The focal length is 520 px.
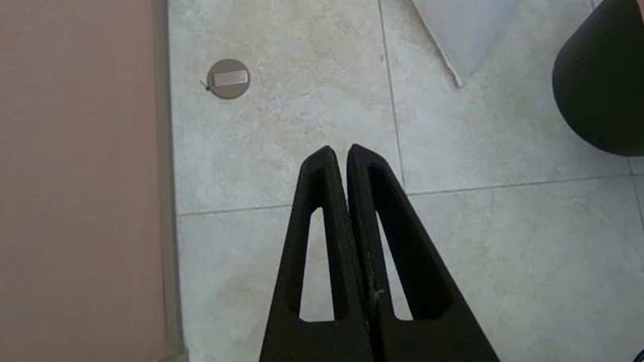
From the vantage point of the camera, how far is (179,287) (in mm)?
631

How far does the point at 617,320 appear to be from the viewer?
2.185 feet

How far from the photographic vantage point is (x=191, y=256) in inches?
25.27

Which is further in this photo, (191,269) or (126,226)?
(191,269)

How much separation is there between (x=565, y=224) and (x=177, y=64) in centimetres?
55.8

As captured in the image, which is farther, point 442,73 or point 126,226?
point 442,73

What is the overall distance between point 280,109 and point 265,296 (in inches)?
9.73

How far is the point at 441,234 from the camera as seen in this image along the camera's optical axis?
67.8 centimetres

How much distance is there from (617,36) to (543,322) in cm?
34.9

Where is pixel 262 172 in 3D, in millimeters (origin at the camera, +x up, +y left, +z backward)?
(12, 78, -675)

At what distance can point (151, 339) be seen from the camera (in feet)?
1.705

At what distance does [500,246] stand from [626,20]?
0.295 m

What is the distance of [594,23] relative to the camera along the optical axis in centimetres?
63.3

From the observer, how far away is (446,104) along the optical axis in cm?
71.4

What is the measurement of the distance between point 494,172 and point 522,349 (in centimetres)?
22.7

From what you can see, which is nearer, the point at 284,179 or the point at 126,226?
the point at 126,226

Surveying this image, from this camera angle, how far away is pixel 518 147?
70.7cm

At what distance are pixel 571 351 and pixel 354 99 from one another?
42.2 cm

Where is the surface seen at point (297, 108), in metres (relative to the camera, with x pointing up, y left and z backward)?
(0.098, 0.034, -0.699)

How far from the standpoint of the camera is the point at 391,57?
725mm

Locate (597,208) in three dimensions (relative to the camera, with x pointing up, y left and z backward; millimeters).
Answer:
(-36, -360, -694)
